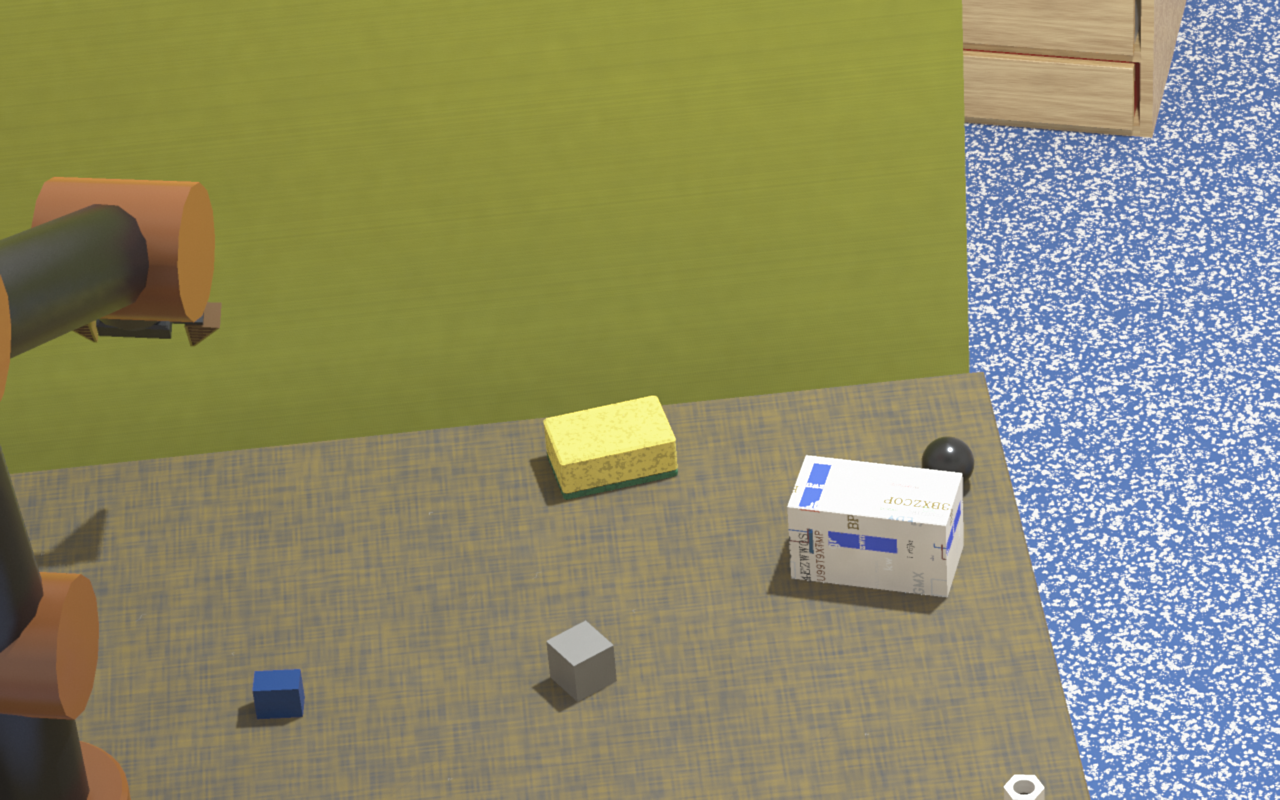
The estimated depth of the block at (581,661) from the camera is 313 cm.
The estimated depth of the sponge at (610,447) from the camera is 333 cm.
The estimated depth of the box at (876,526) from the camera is 319 cm.
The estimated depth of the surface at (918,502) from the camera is 319 cm.
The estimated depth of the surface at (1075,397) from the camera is 458 cm.
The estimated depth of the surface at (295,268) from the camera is 351 cm.
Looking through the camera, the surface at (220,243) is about 349 cm away.
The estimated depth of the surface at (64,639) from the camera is 292 cm.
